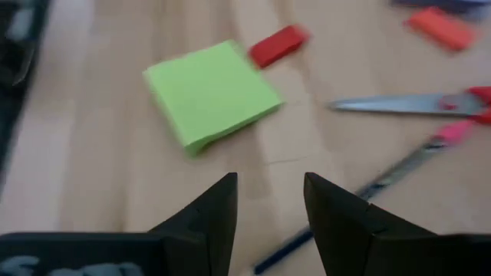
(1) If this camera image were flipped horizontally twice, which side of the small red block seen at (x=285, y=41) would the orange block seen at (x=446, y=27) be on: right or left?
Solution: right
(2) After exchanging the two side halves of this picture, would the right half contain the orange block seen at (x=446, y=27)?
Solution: no
